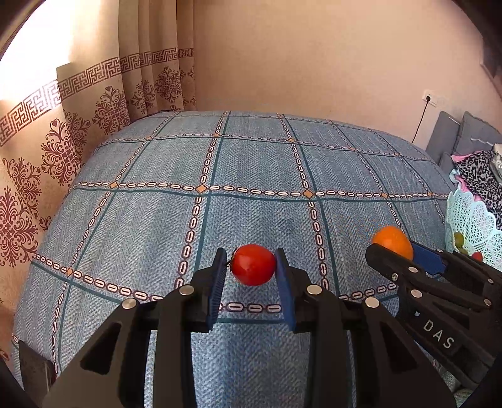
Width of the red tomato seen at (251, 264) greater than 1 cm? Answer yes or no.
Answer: Yes.
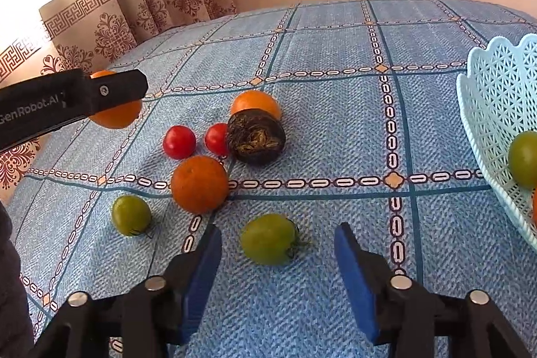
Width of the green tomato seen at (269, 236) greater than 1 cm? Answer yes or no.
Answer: Yes.
